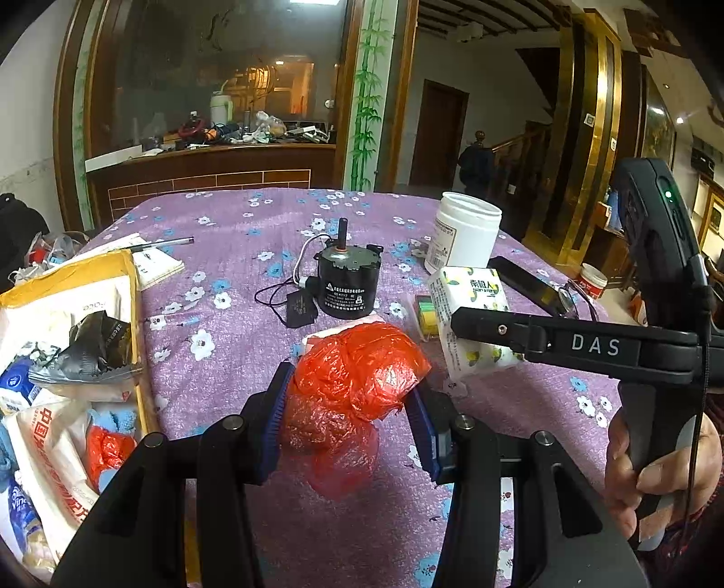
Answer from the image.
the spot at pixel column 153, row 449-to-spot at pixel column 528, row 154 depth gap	2553 millimeters.
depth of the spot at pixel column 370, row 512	119 millimeters.
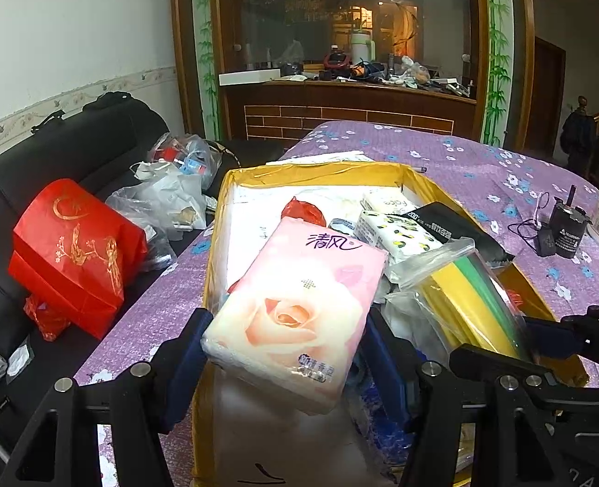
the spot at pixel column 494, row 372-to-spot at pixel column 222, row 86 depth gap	1113 millimeters.
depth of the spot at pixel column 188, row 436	124 millimeters.
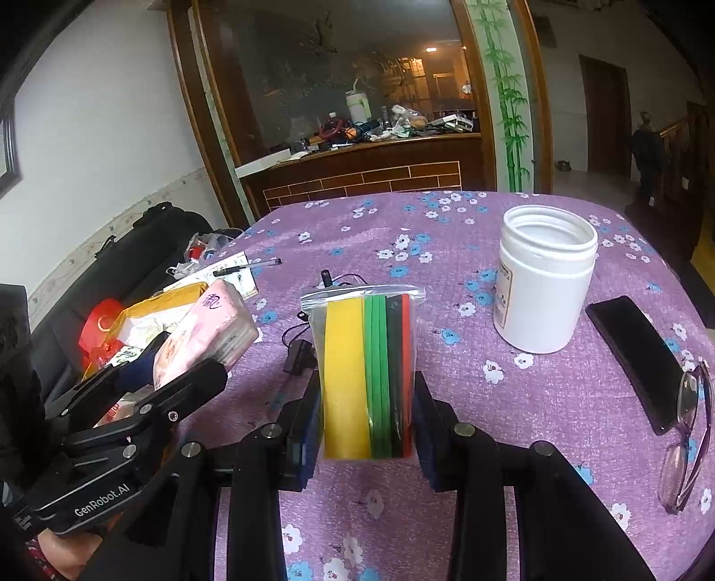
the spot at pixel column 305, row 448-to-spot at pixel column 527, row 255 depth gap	91 millimeters.
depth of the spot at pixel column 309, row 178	1132 millimeters.
